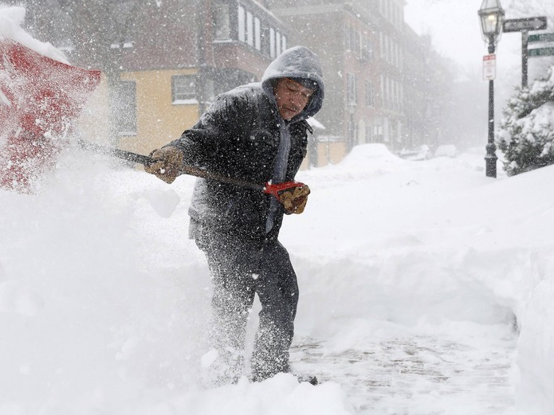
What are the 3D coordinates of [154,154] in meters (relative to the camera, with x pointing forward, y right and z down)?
(2.24, -0.50, -0.22)

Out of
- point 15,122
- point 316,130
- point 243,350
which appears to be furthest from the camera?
point 316,130

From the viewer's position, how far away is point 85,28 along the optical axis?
1873cm

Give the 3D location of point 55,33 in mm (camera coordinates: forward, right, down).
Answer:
(18962, -7645, -6025)

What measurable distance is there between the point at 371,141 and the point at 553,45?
29991mm

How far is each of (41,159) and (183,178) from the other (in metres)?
9.40

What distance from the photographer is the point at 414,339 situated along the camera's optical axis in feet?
12.1

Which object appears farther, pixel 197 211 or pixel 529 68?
pixel 529 68

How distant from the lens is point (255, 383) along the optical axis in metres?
2.27

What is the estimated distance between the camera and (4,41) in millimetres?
2347

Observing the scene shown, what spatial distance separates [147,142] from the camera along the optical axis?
20.0m

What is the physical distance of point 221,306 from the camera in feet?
9.06

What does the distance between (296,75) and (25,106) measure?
122cm

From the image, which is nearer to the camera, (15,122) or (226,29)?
(15,122)

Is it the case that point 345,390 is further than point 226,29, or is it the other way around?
point 226,29

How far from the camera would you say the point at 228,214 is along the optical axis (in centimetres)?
261

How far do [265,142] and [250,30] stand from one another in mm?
20604

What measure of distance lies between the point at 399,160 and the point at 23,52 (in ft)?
69.5

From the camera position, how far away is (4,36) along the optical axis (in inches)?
93.2

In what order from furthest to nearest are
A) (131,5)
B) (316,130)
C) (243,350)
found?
(316,130) → (131,5) → (243,350)

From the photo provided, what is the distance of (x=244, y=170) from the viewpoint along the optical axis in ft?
8.73

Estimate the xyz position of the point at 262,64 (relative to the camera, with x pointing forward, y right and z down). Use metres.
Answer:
(23.57, -0.61, -6.05)

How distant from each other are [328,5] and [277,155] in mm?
31231
